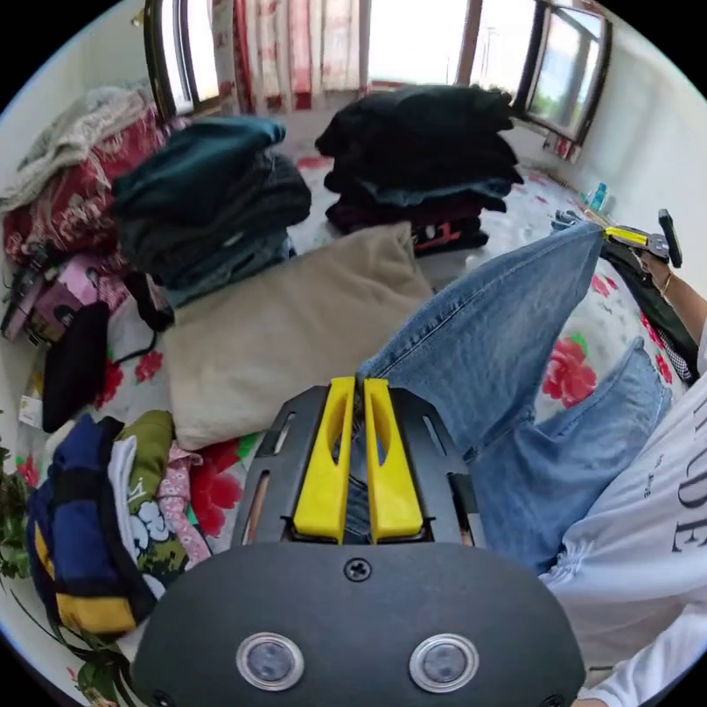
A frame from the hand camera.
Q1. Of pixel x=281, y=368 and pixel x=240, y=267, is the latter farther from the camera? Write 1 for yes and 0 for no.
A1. 1

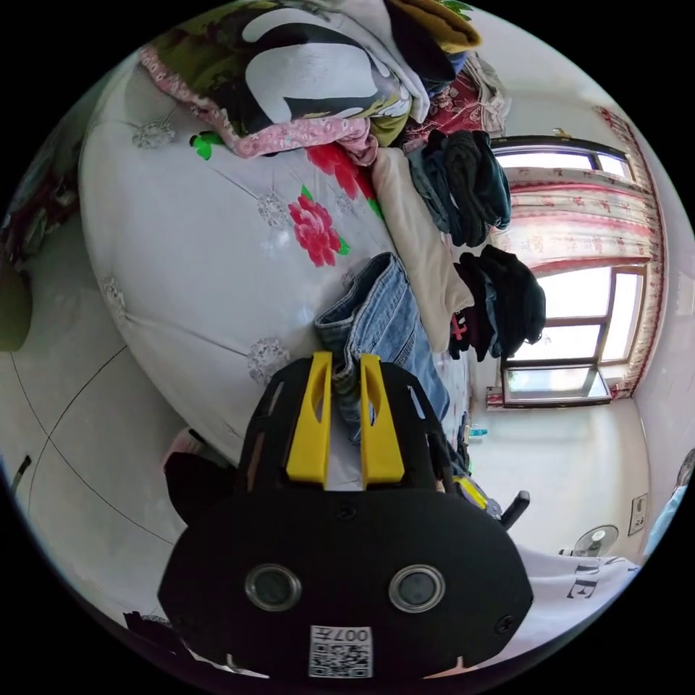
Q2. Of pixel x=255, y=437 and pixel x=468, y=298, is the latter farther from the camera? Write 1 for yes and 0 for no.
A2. 1

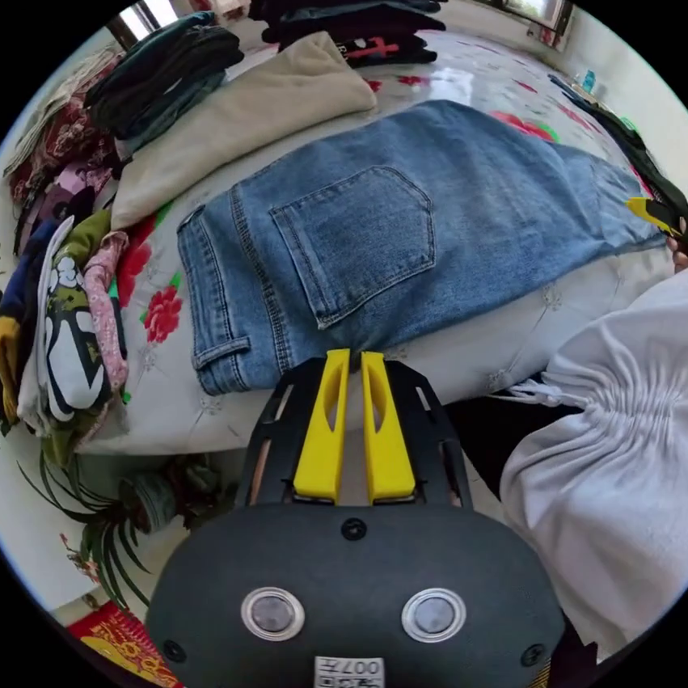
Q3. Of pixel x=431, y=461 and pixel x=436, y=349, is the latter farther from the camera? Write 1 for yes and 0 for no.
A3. 1

